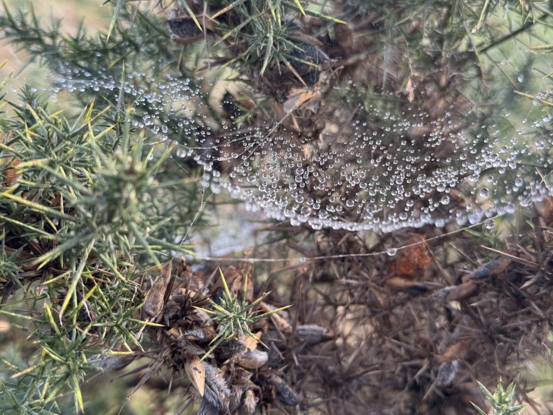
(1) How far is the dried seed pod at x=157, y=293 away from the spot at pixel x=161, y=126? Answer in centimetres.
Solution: 8.0 cm
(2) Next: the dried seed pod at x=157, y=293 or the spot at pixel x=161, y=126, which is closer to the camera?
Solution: The dried seed pod at x=157, y=293
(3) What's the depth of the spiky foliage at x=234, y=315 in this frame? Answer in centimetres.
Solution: 14.8 cm
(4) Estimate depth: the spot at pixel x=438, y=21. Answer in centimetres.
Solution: 23.0 cm
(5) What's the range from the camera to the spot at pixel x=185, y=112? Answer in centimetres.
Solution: 22.1 cm
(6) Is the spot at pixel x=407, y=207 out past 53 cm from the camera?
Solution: No
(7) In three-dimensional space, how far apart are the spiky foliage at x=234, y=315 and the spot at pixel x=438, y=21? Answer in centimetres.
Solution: 14.6 cm
